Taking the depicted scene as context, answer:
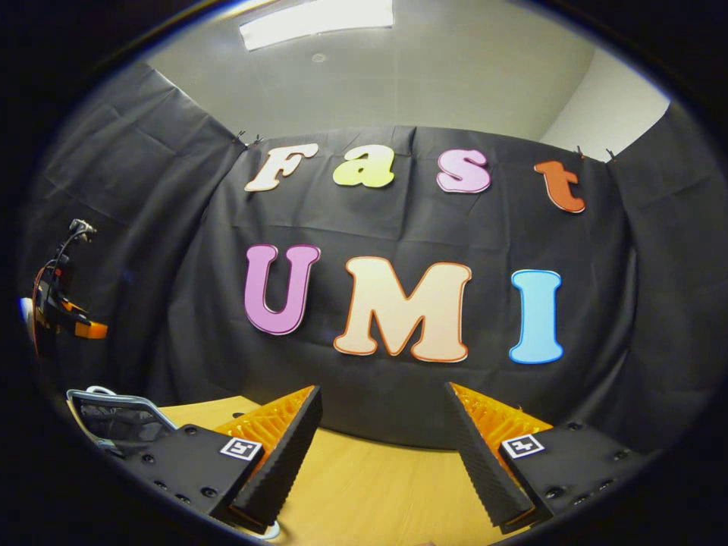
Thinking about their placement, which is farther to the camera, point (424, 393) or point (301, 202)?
point (301, 202)

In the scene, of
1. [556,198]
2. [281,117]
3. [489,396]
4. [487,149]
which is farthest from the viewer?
[281,117]

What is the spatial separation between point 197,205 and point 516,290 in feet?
4.260

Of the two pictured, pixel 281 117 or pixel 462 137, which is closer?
pixel 462 137

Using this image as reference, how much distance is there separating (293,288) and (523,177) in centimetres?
90.7

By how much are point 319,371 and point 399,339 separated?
0.820 ft

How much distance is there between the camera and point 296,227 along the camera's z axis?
2.595ft

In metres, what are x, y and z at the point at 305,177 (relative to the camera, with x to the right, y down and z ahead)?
(-0.239, -0.432, 0.890)

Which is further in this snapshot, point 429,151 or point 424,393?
point 429,151

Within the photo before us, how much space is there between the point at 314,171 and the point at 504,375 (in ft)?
3.421

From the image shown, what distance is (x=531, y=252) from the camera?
0.604 metres

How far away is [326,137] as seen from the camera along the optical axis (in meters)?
0.986

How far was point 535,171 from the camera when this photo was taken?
2.218 ft

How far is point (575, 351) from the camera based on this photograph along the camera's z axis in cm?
46.0

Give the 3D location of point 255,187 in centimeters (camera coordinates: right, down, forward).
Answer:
(-47.9, -41.9, 92.2)

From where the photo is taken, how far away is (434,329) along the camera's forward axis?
23.43 inches

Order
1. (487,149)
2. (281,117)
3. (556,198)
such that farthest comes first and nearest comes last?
(281,117), (487,149), (556,198)

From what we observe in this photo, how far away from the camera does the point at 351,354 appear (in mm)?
620

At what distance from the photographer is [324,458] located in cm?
45.0

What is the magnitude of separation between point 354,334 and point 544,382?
0.563 metres

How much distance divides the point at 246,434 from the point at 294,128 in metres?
3.106

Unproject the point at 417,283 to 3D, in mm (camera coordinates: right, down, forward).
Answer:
(145, 34, 647)

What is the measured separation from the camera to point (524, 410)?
455mm
